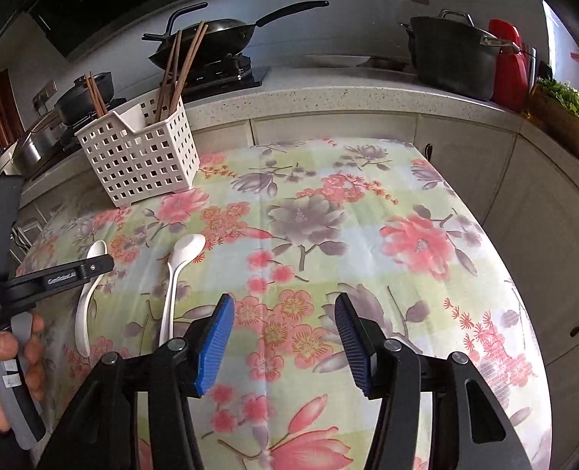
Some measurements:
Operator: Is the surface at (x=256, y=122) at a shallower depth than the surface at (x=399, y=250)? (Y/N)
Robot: N
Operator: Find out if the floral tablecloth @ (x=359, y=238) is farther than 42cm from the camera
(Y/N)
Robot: N
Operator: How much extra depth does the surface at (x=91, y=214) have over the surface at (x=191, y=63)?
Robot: 8.5cm
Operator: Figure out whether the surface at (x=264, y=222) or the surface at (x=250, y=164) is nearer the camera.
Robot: the surface at (x=264, y=222)
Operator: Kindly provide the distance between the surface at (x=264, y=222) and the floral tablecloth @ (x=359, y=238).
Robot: 9.5cm
